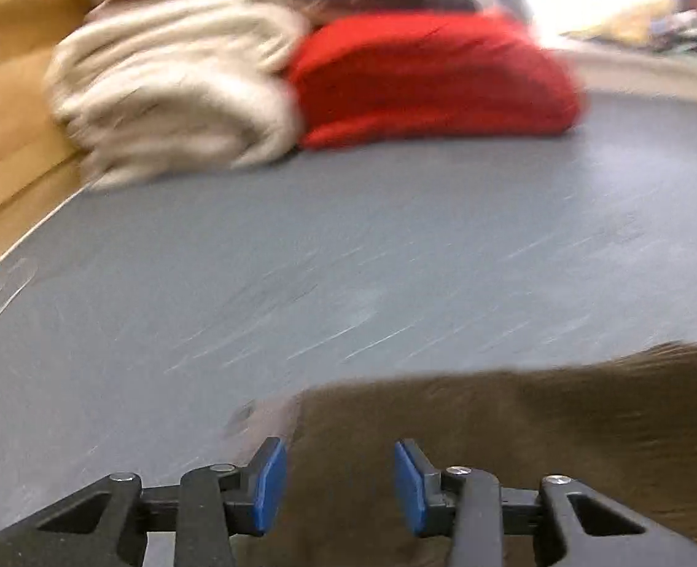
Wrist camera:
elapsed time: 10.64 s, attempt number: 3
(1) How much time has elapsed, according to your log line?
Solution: The elapsed time is 10.64 s.
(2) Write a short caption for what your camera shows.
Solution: Gripper above brown fabric on grey surface
(3) By what amount is the cream blanket at pixel (171, 87) deeper than the point at pixel (417, 265)?
Solution: Close to 376 millimeters.
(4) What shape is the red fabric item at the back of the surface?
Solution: Rounded, elongated mound
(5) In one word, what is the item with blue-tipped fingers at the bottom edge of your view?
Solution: Gripper
